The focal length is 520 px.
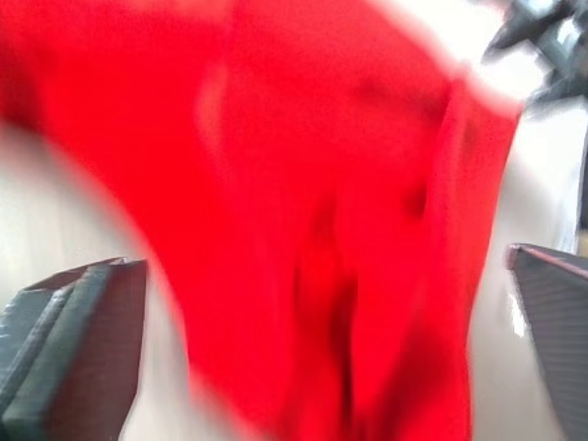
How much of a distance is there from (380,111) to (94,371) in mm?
238

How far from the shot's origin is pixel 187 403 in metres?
0.138

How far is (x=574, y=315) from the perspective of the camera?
7.8 centimetres

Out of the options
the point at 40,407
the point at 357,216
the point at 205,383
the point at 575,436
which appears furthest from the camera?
the point at 357,216

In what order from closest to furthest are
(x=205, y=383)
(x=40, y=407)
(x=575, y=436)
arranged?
(x=40, y=407) < (x=575, y=436) < (x=205, y=383)

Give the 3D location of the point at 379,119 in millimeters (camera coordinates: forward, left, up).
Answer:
(273, -44, 52)

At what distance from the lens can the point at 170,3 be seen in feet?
0.758

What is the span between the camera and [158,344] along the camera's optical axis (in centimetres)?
14.4

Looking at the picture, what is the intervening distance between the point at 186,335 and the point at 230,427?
0.095 feet

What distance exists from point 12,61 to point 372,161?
15.1 centimetres

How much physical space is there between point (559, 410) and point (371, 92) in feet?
0.756

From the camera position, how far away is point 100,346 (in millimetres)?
68

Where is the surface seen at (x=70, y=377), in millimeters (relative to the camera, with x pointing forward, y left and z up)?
(60, 27, -19)

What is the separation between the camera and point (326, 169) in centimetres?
22.3

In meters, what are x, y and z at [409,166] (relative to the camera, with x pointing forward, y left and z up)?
(0.252, -0.055, 0.026)

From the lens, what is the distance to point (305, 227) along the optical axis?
0.649ft

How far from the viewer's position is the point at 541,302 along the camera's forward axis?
0.294ft

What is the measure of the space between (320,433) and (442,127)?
202 millimetres

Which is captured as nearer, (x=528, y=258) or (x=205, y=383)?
(x=528, y=258)

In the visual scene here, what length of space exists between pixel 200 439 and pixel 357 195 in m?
0.122

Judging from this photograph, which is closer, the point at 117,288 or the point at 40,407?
the point at 40,407

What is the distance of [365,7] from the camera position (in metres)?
0.351

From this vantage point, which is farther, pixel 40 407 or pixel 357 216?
pixel 357 216
